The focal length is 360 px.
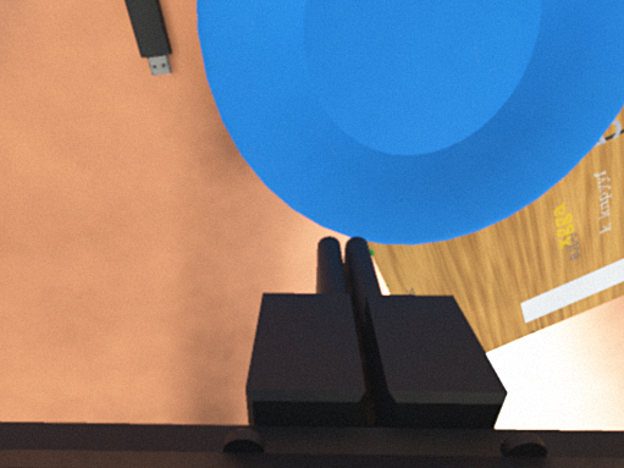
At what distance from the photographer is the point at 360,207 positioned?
0.170 m

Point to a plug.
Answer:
[142,0]

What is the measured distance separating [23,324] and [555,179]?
0.279 m

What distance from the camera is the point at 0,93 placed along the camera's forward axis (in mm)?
145

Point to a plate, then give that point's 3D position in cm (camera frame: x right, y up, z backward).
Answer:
(424, 65), at (4.9, 7.4, -15.7)

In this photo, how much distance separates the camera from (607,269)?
22.7 cm

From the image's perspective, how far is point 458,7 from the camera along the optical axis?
0.149m

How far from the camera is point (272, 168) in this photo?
15.2 cm

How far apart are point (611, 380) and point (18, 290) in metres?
0.394

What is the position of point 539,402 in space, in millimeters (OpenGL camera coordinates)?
(171, -126, -278)

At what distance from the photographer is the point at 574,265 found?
0.223 m

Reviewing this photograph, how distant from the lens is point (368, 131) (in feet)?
0.546

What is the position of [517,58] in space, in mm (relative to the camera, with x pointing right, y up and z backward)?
(91, 78, -161)

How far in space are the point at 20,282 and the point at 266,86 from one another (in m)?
0.160

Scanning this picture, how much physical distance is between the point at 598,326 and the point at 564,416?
88 mm

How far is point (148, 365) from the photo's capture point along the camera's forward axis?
0.217m
